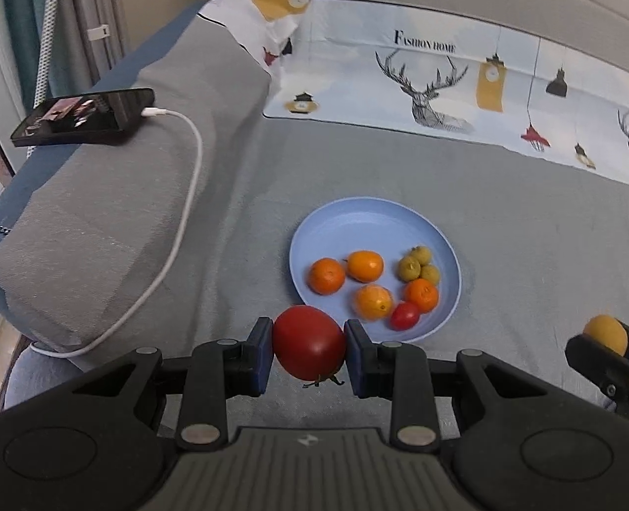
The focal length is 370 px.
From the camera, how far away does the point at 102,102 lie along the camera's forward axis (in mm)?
286

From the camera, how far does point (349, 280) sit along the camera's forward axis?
394 millimetres

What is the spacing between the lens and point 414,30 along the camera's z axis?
0.576m

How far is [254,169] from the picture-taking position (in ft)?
1.627

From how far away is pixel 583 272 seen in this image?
43.2 cm

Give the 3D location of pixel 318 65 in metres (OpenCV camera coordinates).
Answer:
(0.009, -0.364, 0.639)

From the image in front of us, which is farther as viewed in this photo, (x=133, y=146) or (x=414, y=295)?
(x=414, y=295)

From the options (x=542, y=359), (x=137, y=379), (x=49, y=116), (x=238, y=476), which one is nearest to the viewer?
(x=238, y=476)

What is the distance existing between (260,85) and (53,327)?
1.367 feet

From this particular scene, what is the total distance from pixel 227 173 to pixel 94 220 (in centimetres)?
21.1

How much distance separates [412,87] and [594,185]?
415 millimetres

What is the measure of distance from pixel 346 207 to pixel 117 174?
265 millimetres

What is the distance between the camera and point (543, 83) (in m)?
0.594

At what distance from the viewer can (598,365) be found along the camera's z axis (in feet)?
0.414

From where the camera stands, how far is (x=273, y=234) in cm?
42.9

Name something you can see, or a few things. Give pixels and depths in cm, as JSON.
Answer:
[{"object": "tomato", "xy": [309, 343], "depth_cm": 13.1}, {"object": "blue plate", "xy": [450, 254], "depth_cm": 40.7}]

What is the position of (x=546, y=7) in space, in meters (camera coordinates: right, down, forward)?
(0.457, -0.478, 0.489)

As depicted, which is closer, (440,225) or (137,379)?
(137,379)
